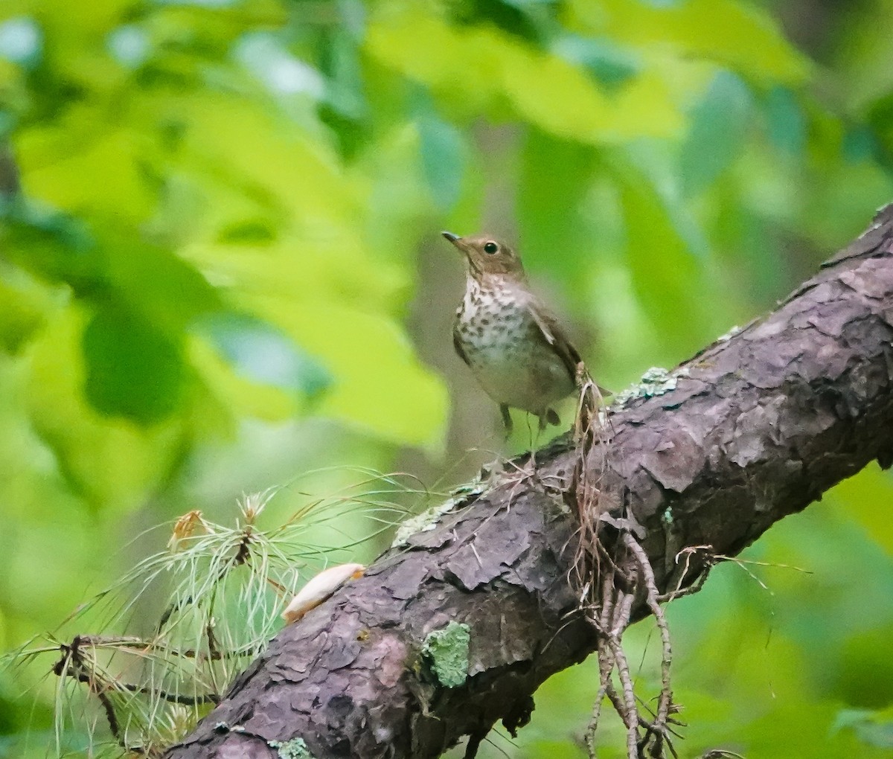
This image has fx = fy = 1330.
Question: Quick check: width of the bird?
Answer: roughly 4.9 centimeters

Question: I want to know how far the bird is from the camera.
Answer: roughly 63.5 centimeters

